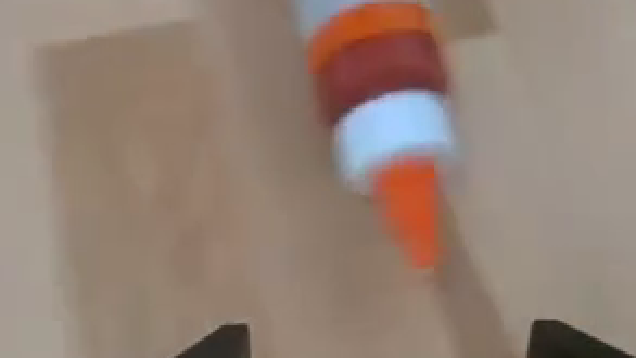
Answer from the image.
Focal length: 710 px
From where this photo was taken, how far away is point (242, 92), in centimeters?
20.5 cm
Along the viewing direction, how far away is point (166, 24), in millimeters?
215 mm
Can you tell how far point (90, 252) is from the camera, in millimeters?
182 mm
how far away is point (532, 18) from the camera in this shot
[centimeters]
21.9 cm
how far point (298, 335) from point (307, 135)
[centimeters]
5.7 cm
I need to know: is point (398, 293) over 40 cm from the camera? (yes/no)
No
